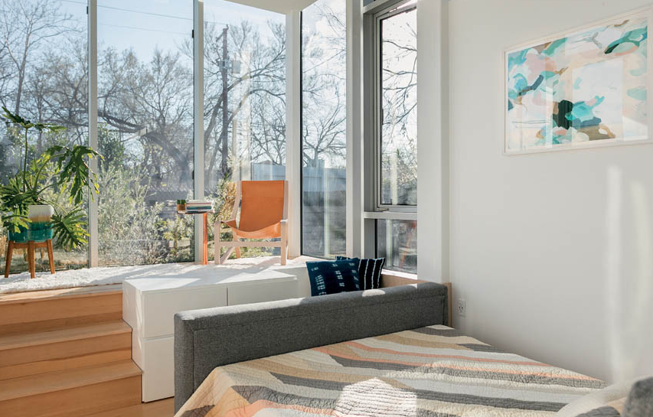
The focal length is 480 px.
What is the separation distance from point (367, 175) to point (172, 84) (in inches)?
84.4

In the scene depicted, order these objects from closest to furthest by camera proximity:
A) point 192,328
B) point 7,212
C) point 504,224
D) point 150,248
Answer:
1. point 192,328
2. point 504,224
3. point 7,212
4. point 150,248

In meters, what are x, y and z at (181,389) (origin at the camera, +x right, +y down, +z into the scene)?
(-0.66, 0.82, 2.16)

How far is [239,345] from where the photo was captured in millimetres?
2260

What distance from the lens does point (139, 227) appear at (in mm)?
4454

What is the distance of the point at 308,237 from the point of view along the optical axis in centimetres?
484

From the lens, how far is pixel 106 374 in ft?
9.10

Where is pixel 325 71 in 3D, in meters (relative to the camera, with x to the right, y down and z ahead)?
(-0.01, -1.32, 4.61)

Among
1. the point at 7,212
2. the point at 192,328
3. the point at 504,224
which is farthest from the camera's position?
the point at 7,212

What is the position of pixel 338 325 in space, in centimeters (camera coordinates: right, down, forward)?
(6, 62, 258)

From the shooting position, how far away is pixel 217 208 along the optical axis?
4853mm

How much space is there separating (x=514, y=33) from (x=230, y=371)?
7.64ft

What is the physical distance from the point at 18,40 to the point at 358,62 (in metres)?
2.90

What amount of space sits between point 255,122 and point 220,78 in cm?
56

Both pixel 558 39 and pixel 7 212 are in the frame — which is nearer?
pixel 558 39

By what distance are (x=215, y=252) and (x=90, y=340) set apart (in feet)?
5.11

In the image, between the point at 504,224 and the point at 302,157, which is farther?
the point at 302,157

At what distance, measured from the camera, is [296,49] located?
197 inches

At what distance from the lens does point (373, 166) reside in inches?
163

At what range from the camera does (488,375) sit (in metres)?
2.10

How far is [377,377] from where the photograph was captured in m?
2.07

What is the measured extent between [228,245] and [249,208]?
0.48 metres
